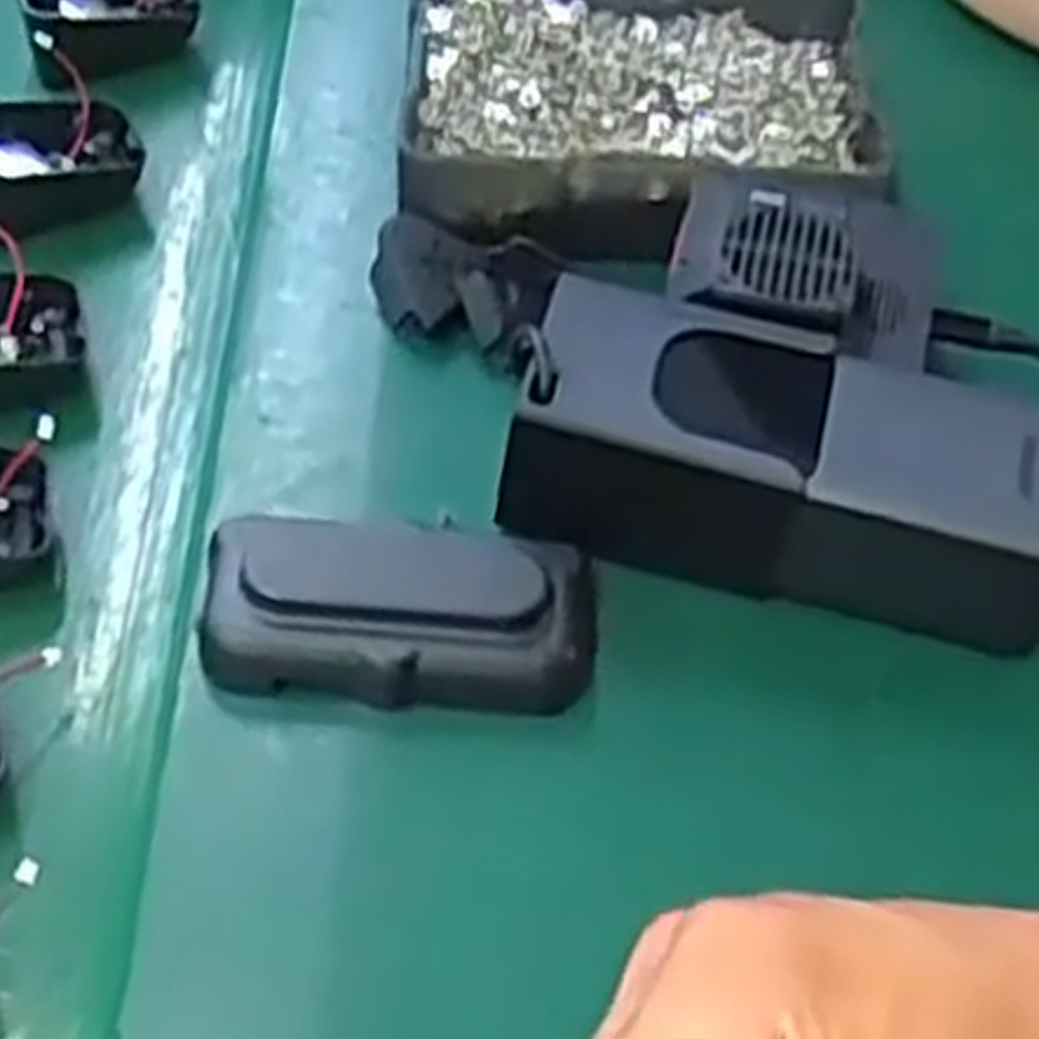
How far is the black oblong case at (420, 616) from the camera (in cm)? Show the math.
Endpoints: (200, 604), (595, 626)
True span ≈ 11.0 cm
Span in the image = √((595 − 200)² + (626 − 604)²) = 396 px
Focal length ≈ 1670 px
Depth = focal length × true span ÷ span in the image = 1670 × 11.0 ÷ 396 = 46.4 cm
